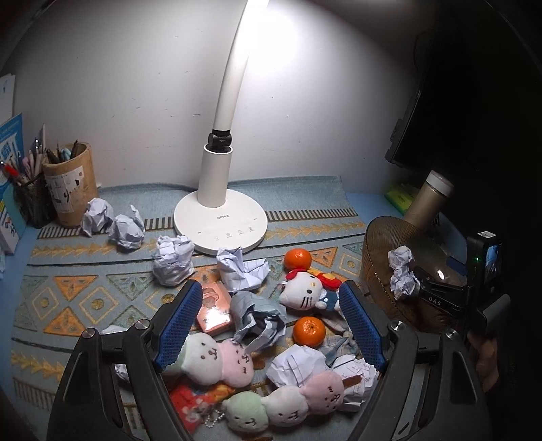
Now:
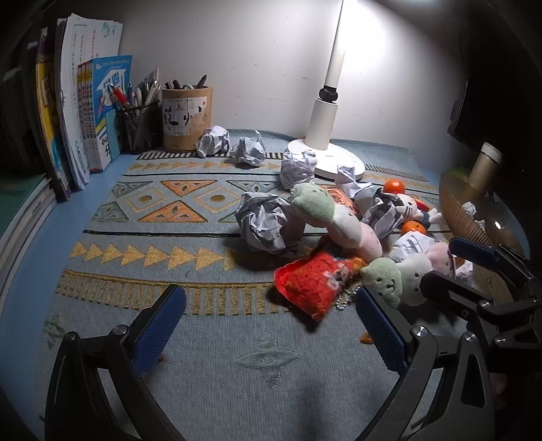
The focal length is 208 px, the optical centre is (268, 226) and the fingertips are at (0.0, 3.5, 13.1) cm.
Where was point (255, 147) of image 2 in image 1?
[128, 232]
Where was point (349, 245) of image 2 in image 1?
[206, 383]
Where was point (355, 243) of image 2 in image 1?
[211, 383]
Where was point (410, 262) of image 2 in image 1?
[274, 402]
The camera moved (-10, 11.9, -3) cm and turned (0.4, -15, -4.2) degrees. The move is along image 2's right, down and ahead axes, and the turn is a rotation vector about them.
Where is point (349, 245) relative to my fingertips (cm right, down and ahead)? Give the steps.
Same point in image 1: (206, 383)
Lens distortion: too large to triangulate
Depth by eye ≈ 17.8 cm
Right of the camera ≈ 7.3 cm
Down from the camera ≈ 1.7 cm
Offset = (right, down, depth) - fingertips = (7.3, 1.7, 17.8) - (0.0, 3.5, 13.1) = (7.3, -1.8, 4.7) cm
If I closed now, would that point be between the fingertips? no
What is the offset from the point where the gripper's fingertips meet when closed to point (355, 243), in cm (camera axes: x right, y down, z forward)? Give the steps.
Same point in image 1: (211, 383)
Lens distortion: too large to triangulate
Depth by eye ≈ 17.7 cm
Right of the camera ≈ 7.8 cm
Down from the camera ≈ 1.5 cm
Offset = (right, down, depth) - fingertips = (7.8, 1.5, 17.7) - (0.0, 3.5, 13.1) = (7.8, -2.0, 4.6) cm
If I closed now, would that point be between the fingertips? no
